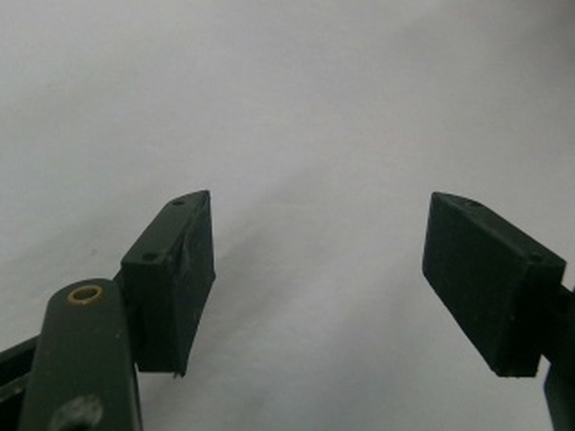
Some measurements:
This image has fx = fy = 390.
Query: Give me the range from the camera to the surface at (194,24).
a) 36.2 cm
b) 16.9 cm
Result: b
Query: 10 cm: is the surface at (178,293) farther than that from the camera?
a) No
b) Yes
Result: a
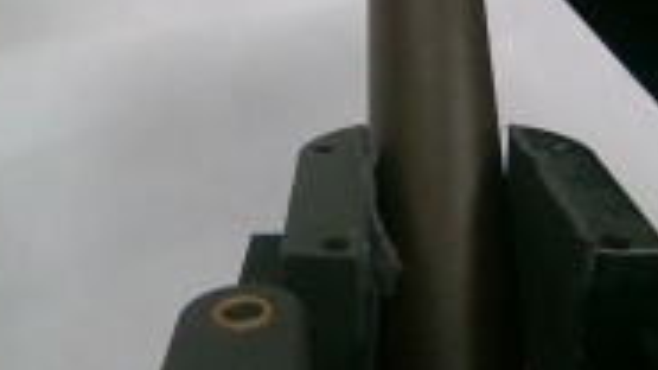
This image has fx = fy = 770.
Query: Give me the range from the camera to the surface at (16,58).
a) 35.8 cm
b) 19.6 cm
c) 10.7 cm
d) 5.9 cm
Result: b
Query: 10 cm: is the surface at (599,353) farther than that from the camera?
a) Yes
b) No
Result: b
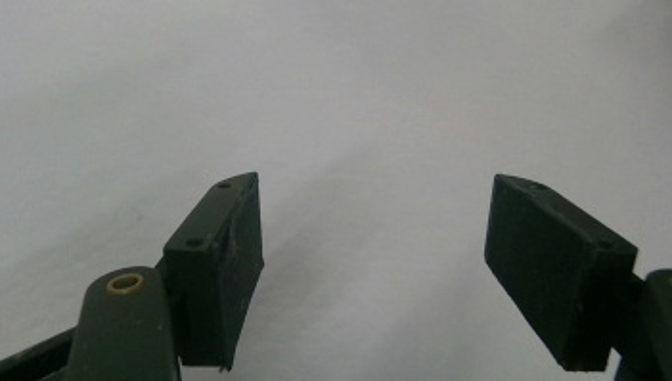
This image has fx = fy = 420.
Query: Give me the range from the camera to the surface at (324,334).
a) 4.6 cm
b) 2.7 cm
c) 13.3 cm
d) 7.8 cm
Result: c
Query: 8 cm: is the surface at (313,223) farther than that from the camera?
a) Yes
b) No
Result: a
